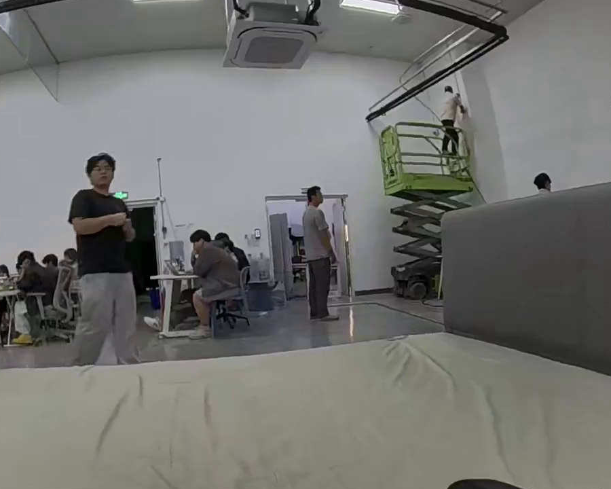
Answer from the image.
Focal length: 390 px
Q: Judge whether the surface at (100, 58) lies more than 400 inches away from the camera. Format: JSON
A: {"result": false}
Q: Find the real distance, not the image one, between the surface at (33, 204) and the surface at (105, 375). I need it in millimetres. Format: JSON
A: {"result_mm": 6736}
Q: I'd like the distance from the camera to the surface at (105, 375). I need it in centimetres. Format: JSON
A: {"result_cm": 111.0}
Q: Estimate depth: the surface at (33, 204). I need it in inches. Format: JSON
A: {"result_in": 237.8}
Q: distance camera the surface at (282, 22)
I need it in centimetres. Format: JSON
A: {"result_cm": 381.1}
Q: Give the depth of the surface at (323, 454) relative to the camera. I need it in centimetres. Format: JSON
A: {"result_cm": 62.7}
